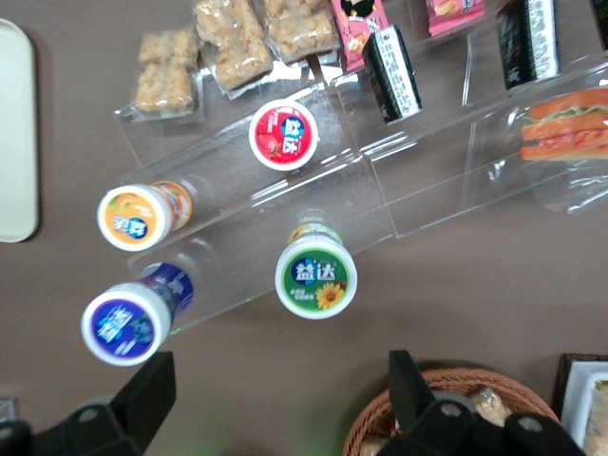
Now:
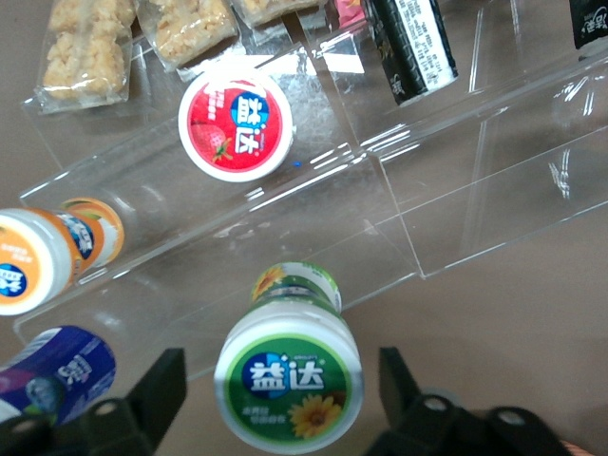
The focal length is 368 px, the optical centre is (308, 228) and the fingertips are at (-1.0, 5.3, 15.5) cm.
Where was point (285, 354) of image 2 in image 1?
[315, 259]
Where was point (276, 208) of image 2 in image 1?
[304, 189]
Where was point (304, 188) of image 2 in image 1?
[322, 177]
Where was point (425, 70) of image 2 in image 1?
[401, 104]
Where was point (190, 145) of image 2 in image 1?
[255, 147]
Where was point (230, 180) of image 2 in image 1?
[278, 169]
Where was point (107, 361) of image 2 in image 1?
[190, 286]
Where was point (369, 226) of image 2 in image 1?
[363, 202]
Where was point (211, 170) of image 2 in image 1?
[267, 162]
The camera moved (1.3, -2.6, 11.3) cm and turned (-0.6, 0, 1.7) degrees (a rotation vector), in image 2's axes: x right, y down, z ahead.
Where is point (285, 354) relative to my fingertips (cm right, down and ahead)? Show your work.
Match in image 1: (315, 259)
Lens distortion: small
Without the rotation = (315, 259) rotated by (0.6, 0, -1.7) degrees = (316, 255)
Disparity in y = 255 - 354 = -99 px
Pixels from centre = 255 - 228 = 27 px
Depth = (focal length · move down - pixels from centre · move ahead) / disparity = (368 · (-2.6) - 27 · 11.3) / (-99) = (-956.8 - 305.1) / (-99) = -1261.9 / (-99) = 12.7 cm
Right of the camera = (x - centre x) · depth / focal length = (285 - 308) · 12.7 / 368 = -0.8 cm
Down from the camera = (y - centre y) · depth / focal length = (354 - 228) · 12.7 / 368 = 4.3 cm
From the fingertips = (right, down, depth) - fingertips = (-0.8, 4.3, 12.7) - (-1.0, 5.3, 15.5) = (0.2, -1.0, -2.8) cm
Between the fingers? maybe
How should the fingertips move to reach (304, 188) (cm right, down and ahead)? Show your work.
Match in image 1: (322, 177)
Lens distortion: small
Without the rotation = (322, 177) rotated by (0.6, 0, -1.7) degrees = (320, 173)
Disparity in x = 320 - 304 = 16 px
Pixels from centre = 320 - 308 = 12 px
Depth = (focal length · move right - pixels from centre · move ahead) / disparity = (368 · 1.3 - 12 · 11.3) / 16 = (478.4 - 135.6) / 16 = 342.8 / 16 = 21.4 cm
Right of the camera = (x - centre x) · depth / focal length = (304 - 308) · 21.4 / 368 = -0.2 cm
Down from the camera = (y - centre y) · depth / focal length = (188 - 228) · 21.4 / 368 = -2.3 cm
From the fingertips = (right, down, depth) - fingertips = (-0.2, -2.3, 21.4) - (-1.0, 5.3, 15.5) = (0.8, -7.6, 5.9) cm
Between the fingers? no
